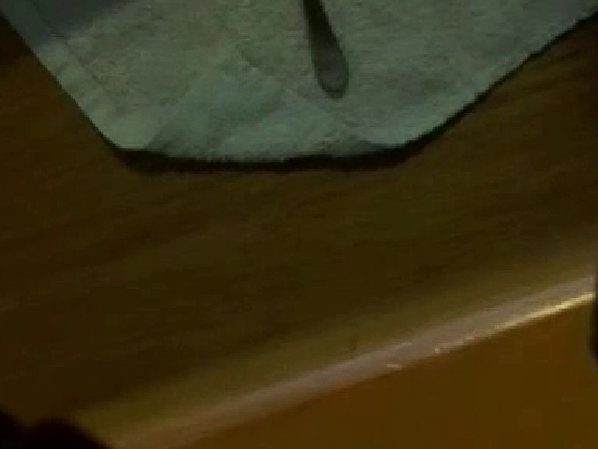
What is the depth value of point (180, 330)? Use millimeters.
Depth: 592 mm.
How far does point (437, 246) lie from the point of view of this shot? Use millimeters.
It's about 584 mm away.
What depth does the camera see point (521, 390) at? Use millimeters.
I'd estimate 335 mm.
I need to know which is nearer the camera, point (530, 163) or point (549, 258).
Point (549, 258), I think.
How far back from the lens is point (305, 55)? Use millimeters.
Point (305, 55) sits about 544 mm away.
